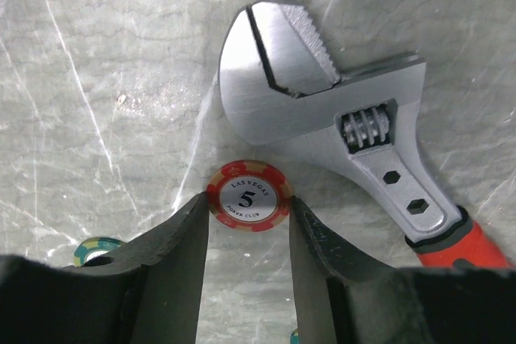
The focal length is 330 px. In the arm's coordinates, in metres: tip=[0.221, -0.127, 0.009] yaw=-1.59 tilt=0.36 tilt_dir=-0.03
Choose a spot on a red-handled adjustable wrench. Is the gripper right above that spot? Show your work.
Red-handled adjustable wrench: at (332, 118)
Going straight down, the gripper lands at: (251, 202)
Gap right in the image ≈ 0.030 m
Gap up in the image ≈ 0.048 m
Image right, in the arm's axes = (cos(yaw), sin(yaw)) = (cos(-1.59), sin(-1.59)) = (-0.019, -1.000)
Image up, in the arm's axes = (-sin(yaw), cos(yaw)) = (1.000, -0.019)
Move = gap right · image right + gap up · image up = 0.030 · (-0.019, -1.000) + 0.048 · (1.000, -0.019) = (0.047, -0.031) m
Goal = tip + move = (0.221, -0.127) + (0.047, -0.031) = (0.268, -0.158) m
Distance to move = √(0.047² + (-0.031)²) = 0.056 m
Lined up (within 0.02 m)? 0.056 ≥ 0.02, so no
